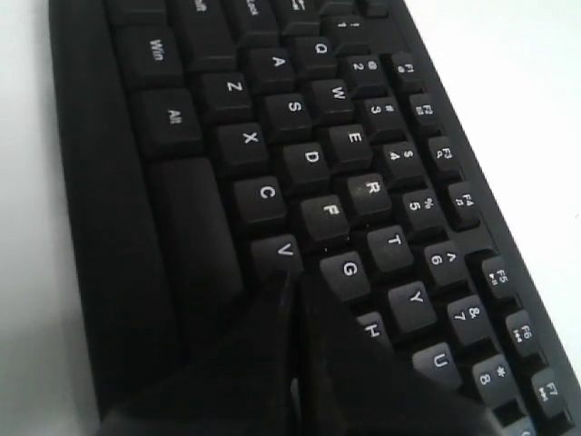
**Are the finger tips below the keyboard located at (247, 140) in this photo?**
Yes.

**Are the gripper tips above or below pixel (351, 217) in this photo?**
Below.

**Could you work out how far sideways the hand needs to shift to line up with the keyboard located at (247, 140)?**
Left by 0.014 m.

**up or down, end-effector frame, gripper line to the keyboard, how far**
Up by 0.042 m.

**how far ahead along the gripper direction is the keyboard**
Approx. 0.036 m.

